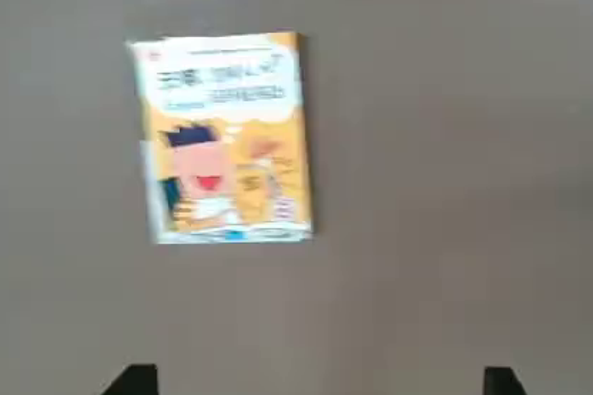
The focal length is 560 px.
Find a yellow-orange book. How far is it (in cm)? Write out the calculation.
Position in the image: (224, 139)
Edge pixels: (214, 38), (231, 241)
Apparent size = sqrt((231 - 214)**2 + (241 - 38)**2) = 204 px
True size ~ 23.2 cm
Distance from the camera = focal length * true size / apparent size = 560 * 23.2 / 204 = 63.7 cm
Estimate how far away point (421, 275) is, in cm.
68.8
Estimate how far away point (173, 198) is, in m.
0.65
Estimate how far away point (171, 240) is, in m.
0.66
